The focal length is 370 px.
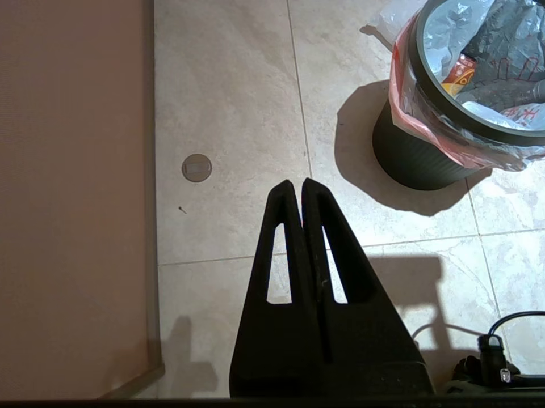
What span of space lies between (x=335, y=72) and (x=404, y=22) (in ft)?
0.559

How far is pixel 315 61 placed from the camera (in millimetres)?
802

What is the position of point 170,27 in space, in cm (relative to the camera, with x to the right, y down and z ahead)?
(-22.7, -38.8, 80.7)

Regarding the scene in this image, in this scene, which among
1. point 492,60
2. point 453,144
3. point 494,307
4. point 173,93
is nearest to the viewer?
point 453,144

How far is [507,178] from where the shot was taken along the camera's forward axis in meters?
0.738

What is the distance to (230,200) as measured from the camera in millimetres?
698

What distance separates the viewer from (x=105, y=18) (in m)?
0.537

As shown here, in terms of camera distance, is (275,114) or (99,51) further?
(275,114)

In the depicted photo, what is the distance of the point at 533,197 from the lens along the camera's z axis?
2.368ft

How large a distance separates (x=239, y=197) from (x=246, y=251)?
103mm

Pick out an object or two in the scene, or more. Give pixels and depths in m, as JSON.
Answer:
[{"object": "full trash bag", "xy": [447, 34], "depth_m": 0.513}, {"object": "round black bin", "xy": [412, 161], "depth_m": 0.619}]

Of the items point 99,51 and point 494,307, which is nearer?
point 99,51

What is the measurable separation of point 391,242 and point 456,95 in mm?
275

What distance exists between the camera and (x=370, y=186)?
0.719m

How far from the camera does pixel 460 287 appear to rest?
673 millimetres

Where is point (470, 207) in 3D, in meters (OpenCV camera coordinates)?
(0.378, 0.006, 0.714)

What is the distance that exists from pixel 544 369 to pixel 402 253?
1.031ft

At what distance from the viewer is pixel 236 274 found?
665mm
